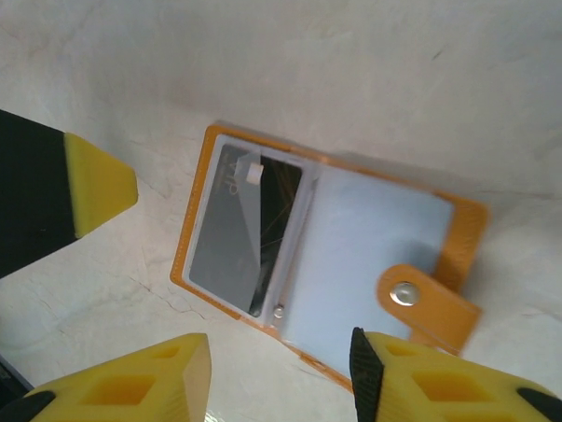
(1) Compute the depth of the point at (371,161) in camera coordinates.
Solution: 18.0 cm
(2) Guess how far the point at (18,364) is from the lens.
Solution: 35.2 cm
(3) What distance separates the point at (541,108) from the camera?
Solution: 14.7 cm
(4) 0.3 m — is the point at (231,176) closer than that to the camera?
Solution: Yes
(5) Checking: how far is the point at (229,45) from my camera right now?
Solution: 21.9 cm
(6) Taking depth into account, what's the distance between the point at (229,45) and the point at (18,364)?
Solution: 36.3 cm
